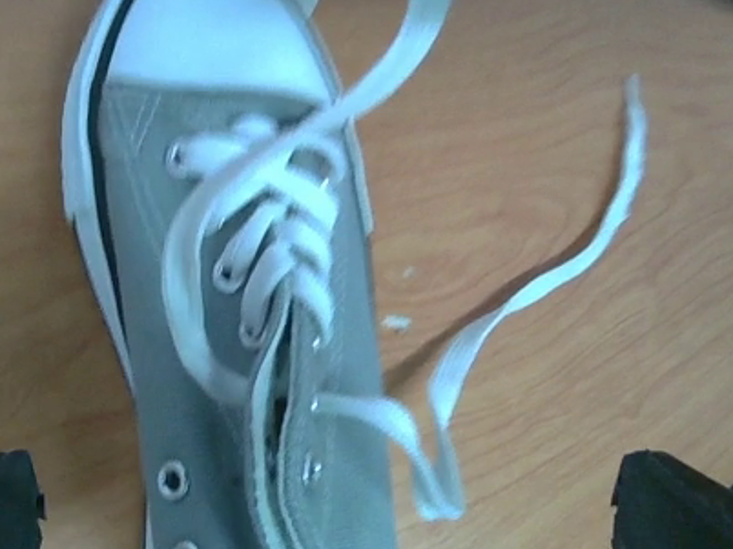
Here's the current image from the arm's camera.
How should I move — left/right, up/down — so the gripper aims at the shoe at pixel <216, 199>?
Answer: Correction is 2.7 centimeters left and 0.7 centimeters up.
The shoe at pixel <216, 199>: how far in front of the fingers, along the direction the hand points?
Answer: The shoe at pixel <216, 199>: 9.1 centimeters.
